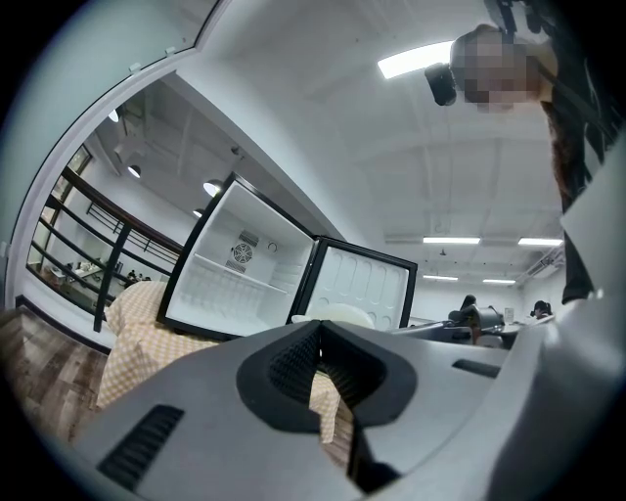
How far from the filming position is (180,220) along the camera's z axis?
2816 millimetres

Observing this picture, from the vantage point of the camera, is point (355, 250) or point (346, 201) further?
point (346, 201)

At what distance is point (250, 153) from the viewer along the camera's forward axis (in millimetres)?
1339

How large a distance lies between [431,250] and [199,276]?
17.916 feet

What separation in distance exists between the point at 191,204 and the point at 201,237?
381.9cm

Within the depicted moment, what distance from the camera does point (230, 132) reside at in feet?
3.69

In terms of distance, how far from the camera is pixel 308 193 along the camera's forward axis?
5.988 ft

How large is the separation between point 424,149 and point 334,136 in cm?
159.4

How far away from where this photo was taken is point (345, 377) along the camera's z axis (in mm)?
75

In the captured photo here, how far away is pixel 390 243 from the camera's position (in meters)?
4.44

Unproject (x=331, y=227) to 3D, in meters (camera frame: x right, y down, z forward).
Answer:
(0.257, -0.365, 2.338)

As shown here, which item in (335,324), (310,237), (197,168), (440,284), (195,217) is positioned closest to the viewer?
(335,324)

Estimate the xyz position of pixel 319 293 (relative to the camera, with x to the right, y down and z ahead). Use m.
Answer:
(0.016, 0.154, 0.517)

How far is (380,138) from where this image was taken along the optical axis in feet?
6.79

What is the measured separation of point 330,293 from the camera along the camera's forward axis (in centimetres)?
51.6

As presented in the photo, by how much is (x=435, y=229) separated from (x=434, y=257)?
4.987ft
